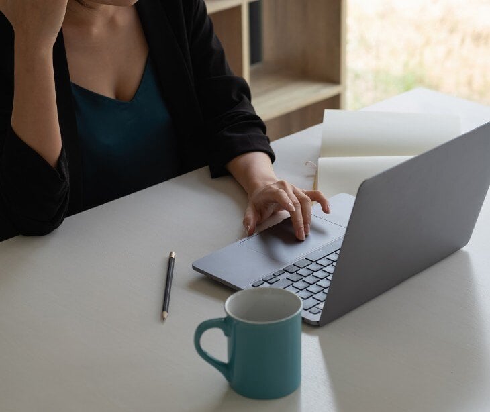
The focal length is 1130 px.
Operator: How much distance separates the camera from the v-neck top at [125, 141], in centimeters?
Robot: 190.9
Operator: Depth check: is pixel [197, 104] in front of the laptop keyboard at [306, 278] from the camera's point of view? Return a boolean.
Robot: False
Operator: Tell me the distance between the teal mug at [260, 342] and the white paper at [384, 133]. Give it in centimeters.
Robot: 65.7
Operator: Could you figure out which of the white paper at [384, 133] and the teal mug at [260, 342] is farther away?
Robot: white paper
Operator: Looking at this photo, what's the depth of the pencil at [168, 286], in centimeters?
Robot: 146.3
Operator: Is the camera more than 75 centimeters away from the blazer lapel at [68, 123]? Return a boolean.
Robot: True
